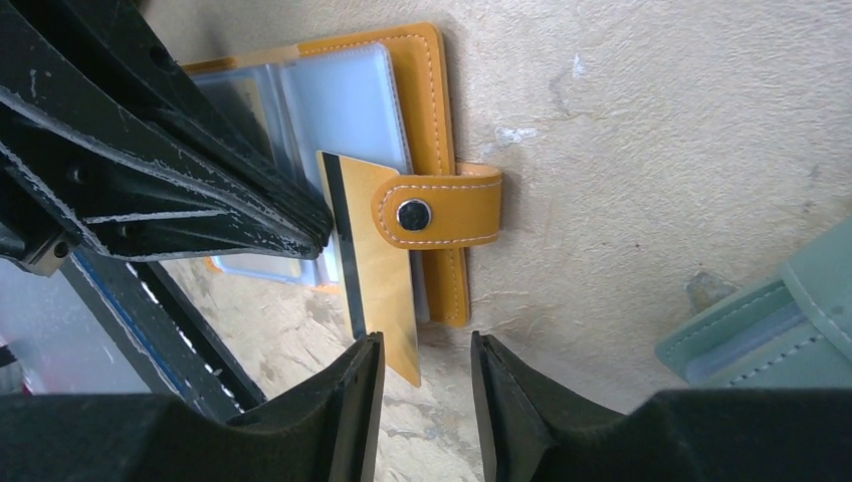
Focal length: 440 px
[request] Suppose the grey-green wallet seen at (774, 321) doesn't move. Would the orange credit card seen at (386, 290) have to travel farther from the camera or closer to the camera to reach it?
A. closer
B. farther
[reply] A. closer
[request] Which direction must the grey-green wallet seen at (774, 321) be moved, horizontally, to be centred in the photograph?
A. right
B. left
[reply] B. left
[request] How must the mustard-orange card holder seen at (434, 90) translate in the camera frame (left/right, up/down, forward/back) to arrive where the grey-green wallet seen at (774, 321) is?
A. 79 mm right, then 64 mm down, then 31 mm back
B. 79 mm left, then 64 mm down, then 31 mm back
C. 79 mm right, then 64 mm up, then 31 mm back
D. 79 mm left, then 64 mm up, then 31 mm back
[reply] A. 79 mm right, then 64 mm down, then 31 mm back
[request] Against the orange credit card seen at (386, 290), is the grey-green wallet seen at (774, 321) positioned right or left in this shot?
A. right
B. left
[reply] A. right
[request] Say whether the mustard-orange card holder seen at (434, 90) appears up or down from the orange credit card seen at (386, 290) in the image.
A. up
B. down
[reply] A. up
